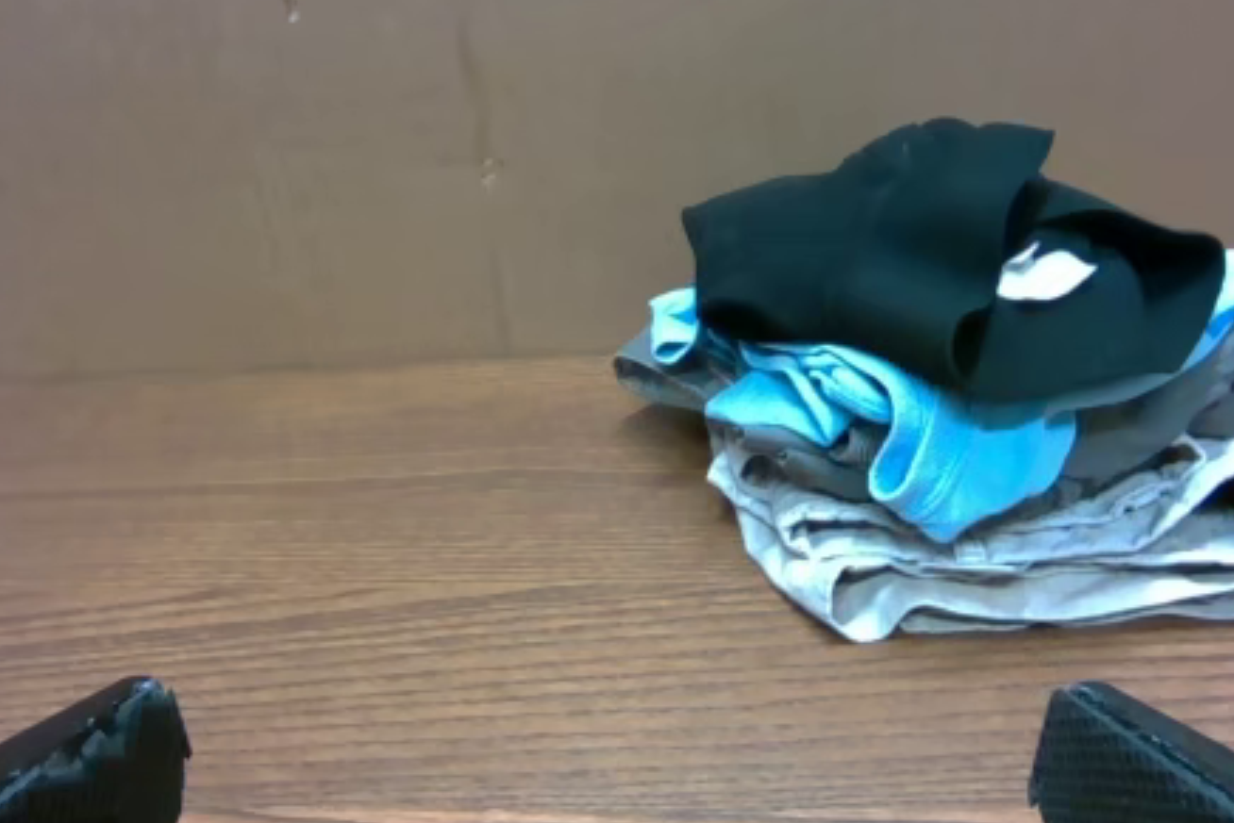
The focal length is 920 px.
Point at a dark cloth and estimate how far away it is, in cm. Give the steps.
Pixel: (847, 255)
Edge pixels: (729, 194), (1209, 314)
Apparent size = sqrt((1209 - 729)**2 + (314 - 194)**2) = 495 px
Actual size ~ 20.9 cm
Depth = focal length * actual size / apparent size = 920 * 20.9 / 495 = 38.8 cm
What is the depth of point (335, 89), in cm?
56.1
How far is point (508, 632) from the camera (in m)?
0.39
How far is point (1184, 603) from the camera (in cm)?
35.6
